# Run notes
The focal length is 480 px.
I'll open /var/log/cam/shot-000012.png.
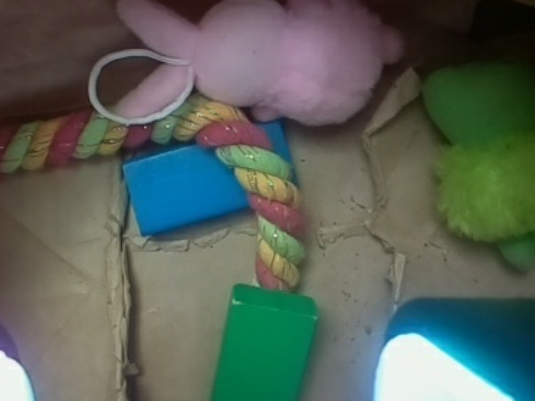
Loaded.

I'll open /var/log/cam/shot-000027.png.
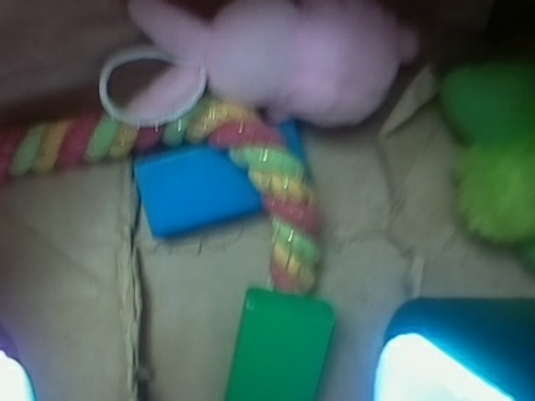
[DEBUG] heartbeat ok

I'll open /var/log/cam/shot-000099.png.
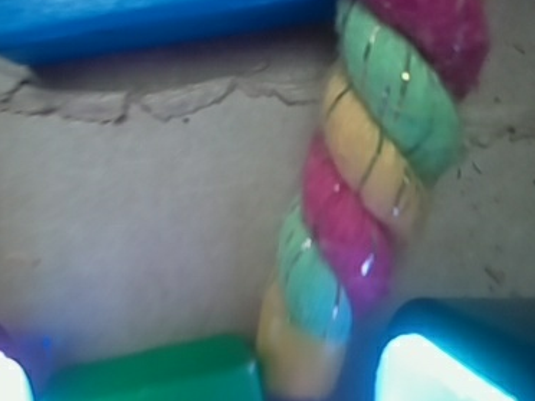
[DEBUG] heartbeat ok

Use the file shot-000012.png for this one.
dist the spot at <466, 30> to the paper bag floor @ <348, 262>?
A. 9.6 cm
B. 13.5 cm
A
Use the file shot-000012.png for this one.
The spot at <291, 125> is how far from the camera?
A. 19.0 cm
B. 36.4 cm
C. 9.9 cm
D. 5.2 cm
A
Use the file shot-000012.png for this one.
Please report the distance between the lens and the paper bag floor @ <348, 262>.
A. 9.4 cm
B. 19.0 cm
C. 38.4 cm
B
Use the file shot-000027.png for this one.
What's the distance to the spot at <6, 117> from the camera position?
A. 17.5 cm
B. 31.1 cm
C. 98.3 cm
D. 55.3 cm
A
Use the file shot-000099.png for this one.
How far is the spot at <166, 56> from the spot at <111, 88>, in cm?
0.8 cm
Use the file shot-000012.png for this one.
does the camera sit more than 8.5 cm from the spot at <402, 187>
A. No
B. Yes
B
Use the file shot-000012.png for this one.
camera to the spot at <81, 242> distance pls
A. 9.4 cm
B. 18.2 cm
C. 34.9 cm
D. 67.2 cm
B
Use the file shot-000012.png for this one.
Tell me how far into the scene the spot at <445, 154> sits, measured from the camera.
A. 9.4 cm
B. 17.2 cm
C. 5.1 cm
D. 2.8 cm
B
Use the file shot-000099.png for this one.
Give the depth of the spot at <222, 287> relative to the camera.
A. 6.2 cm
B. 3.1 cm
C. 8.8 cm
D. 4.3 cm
A
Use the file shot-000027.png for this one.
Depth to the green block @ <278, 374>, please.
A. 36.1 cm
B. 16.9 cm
B
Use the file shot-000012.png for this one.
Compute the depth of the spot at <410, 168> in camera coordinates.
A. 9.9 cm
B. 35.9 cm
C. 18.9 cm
C
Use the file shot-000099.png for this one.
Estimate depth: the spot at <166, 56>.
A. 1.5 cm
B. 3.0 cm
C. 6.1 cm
C
